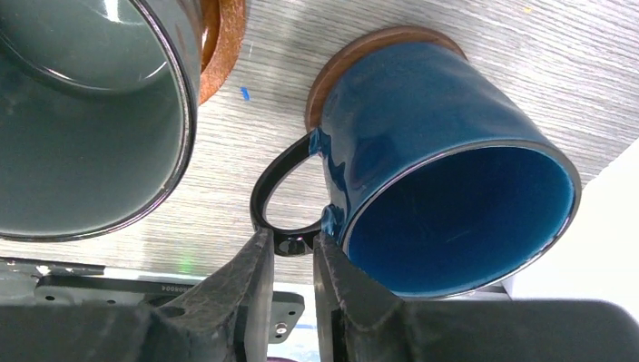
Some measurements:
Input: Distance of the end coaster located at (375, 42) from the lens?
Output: 7.2 inches
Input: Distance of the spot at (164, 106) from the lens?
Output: 5.6 inches
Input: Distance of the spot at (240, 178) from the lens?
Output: 9.2 inches
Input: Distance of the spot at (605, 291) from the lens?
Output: 13.2 inches
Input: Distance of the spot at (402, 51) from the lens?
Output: 7.0 inches
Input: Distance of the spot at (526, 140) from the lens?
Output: 4.8 inches
